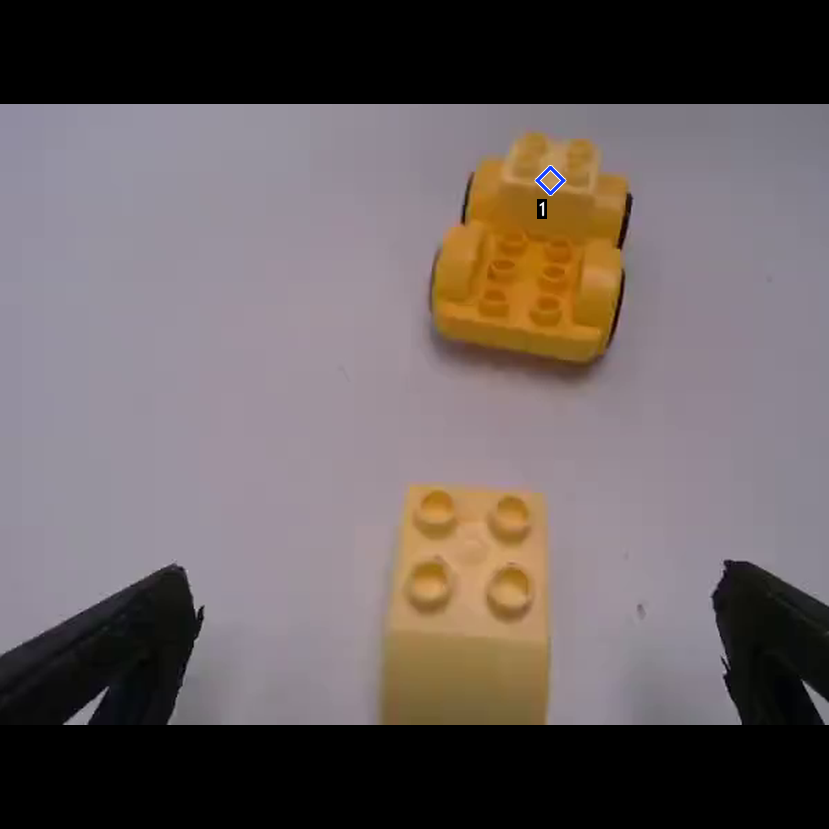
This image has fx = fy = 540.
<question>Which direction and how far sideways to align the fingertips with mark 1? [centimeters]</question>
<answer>right 3.1</answer>
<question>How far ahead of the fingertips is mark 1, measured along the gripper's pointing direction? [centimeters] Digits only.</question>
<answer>12.1</answer>
